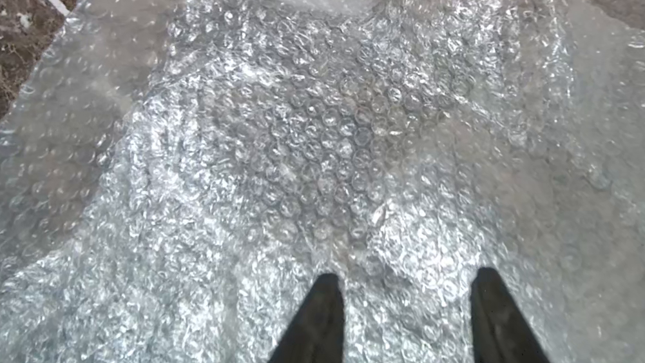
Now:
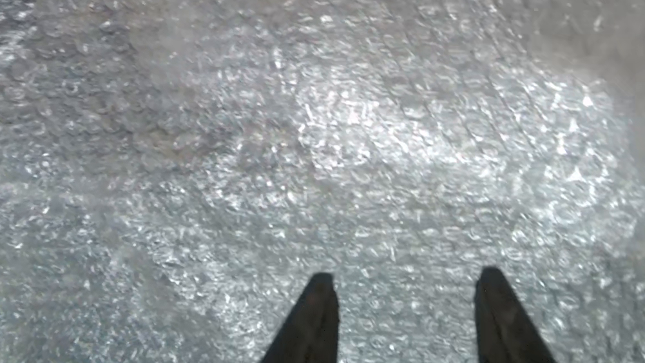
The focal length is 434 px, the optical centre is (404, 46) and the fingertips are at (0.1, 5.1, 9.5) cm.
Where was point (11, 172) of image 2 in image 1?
[189, 170]
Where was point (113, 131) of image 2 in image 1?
[301, 201]
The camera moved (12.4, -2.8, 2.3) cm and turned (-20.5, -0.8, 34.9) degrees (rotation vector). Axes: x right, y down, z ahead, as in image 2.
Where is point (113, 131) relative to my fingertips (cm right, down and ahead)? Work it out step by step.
Match in image 1: (301, 201)
Lens distortion: small
With the camera's turn undone = (301, 201) rotated by (20.5, 0.8, -34.9) degrees = (370, 75)
Parallax in x = 370 - 113 = 257 px
Pixels from centre = 370 - 404 = -34 px
Depth = (focal length * move right - pixels from centre * move ahead) / parallax = (434 * 12.4 - (-34) * 2.3) / 257 = (5381.6 - (-78.2)) / 257 = 5459.8 / 257 = 21.2 cm
Right of the camera ≈ -14.3 cm
Down from the camera ≈ 3.9 cm
From the fingertips = (right, down, depth) - fingertips = (-14.3, 3.9, 21.2) - (0.1, 5.1, 9.5) = (-14.4, -1.2, 11.7) cm
If I closed now, would that point be between the fingertips? no
